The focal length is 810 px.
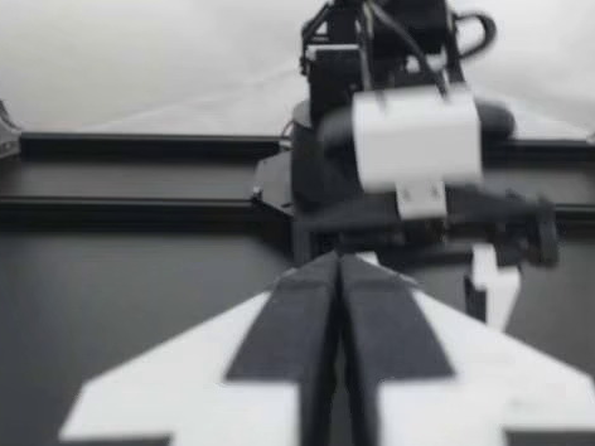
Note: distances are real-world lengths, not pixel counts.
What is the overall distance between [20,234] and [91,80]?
0.285 metres

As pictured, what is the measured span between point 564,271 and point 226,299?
0.290 m

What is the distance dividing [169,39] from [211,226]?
0.313 m

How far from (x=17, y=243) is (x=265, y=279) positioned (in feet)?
0.786

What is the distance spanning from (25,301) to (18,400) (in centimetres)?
12.7

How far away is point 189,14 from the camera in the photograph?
0.971 m

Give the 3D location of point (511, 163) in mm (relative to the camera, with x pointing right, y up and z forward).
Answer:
(237, 67, 883)

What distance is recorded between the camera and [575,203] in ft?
2.521

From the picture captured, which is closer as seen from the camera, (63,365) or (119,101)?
(63,365)

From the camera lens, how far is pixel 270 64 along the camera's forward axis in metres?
1.020

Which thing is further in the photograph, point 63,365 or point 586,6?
point 586,6

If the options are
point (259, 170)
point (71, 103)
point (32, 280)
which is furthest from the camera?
point (71, 103)

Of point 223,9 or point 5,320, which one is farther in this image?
point 223,9

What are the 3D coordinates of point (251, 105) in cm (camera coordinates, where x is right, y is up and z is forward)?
(-5.9, 15.1, 104.0)

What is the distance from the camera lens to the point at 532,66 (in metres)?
0.911

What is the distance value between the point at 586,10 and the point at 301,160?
0.371 metres

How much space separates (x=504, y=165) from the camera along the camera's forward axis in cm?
88.0

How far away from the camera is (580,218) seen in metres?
0.758

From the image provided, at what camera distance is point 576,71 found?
896 mm

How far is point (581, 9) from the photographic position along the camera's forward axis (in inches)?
34.02

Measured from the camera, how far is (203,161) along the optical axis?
904mm

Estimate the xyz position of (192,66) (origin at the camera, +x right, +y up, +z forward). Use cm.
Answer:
(-12.9, 19.3, 100.2)

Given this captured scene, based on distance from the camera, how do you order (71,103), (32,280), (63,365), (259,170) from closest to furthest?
(63,365) < (32,280) < (259,170) < (71,103)
